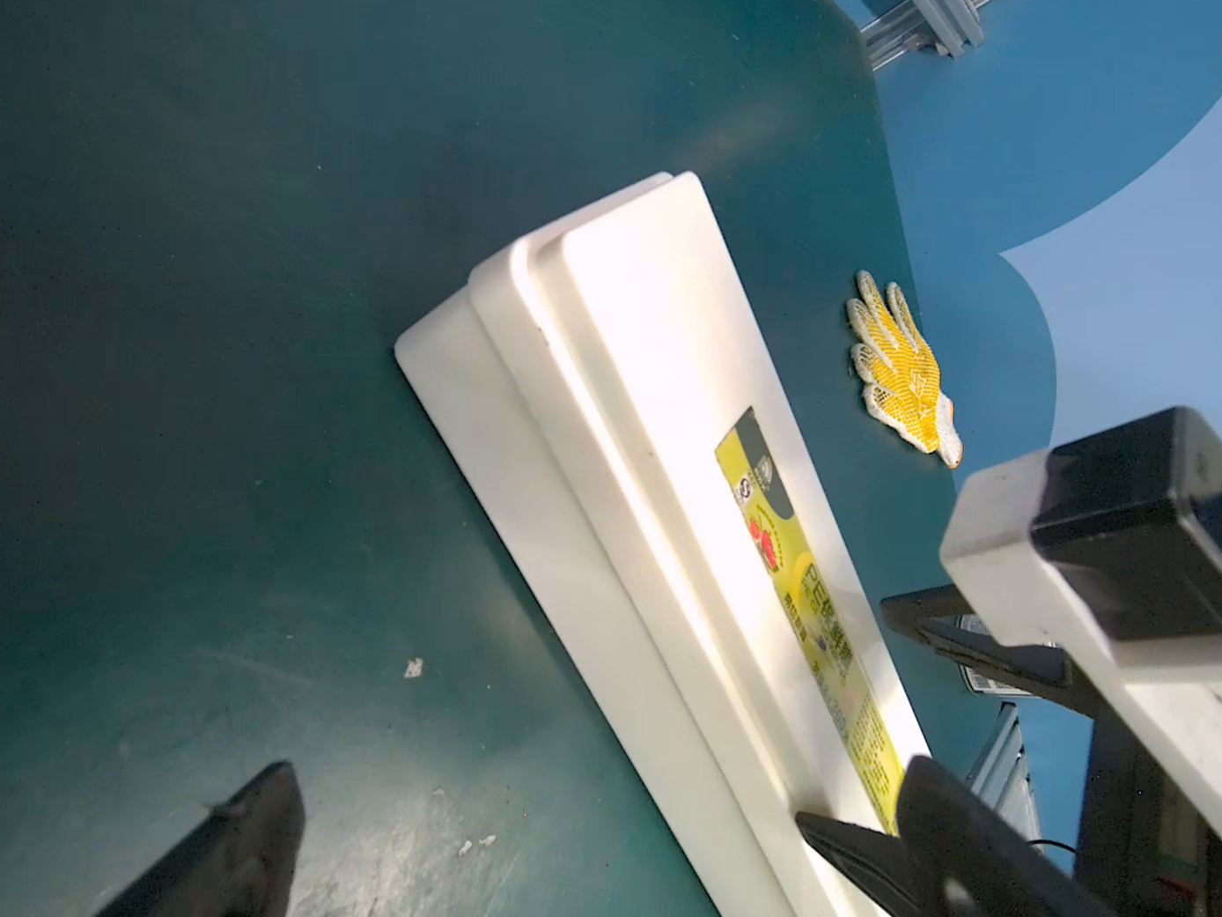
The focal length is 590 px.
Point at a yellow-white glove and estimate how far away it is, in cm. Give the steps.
Location: (897, 368)
Edges: (859, 273), (927, 452)
Size in pixels = √((927 - 859)² + (452 - 273)²) = 191 px
Physical size ≈ 16.6 cm
Depth = focal length × physical size / size in pixels = 590 × 16.6 / 191 = 51.3 cm
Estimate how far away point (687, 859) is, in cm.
26.3
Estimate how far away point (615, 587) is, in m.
0.20
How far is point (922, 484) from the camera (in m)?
0.54
